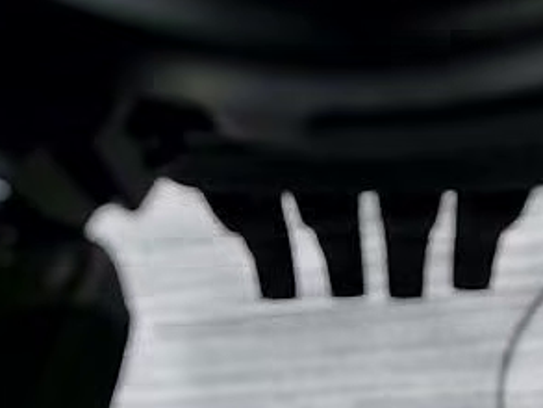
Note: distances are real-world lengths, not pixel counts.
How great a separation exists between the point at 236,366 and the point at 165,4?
2.054 feet

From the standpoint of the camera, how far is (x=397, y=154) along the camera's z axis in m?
0.071

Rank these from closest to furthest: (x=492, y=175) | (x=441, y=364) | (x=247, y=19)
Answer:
(x=247, y=19) < (x=492, y=175) < (x=441, y=364)

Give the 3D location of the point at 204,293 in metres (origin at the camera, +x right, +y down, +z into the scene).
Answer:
(-0.078, 0.107, 0.685)

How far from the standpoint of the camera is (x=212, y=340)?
0.666 m

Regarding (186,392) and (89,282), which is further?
(186,392)

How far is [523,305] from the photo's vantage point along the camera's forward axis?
0.553 m

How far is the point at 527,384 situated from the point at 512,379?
0.054 ft

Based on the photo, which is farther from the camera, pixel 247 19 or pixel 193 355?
pixel 193 355

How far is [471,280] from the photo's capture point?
0.123 m

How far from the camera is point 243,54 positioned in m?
0.058

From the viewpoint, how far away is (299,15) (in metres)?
0.054

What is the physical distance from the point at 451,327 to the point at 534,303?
9.3cm

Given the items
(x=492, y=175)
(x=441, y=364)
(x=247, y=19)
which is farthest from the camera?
(x=441, y=364)

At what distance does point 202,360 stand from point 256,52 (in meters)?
0.644

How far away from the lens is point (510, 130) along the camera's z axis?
65 mm

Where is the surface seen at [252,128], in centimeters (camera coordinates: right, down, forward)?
(-0.2, -0.8, 6.9)

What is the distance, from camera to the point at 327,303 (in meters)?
0.628

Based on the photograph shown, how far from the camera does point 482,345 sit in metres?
0.555

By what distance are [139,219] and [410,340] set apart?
36.4 cm

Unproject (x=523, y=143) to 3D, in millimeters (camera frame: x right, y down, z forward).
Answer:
(31, -8, 67)
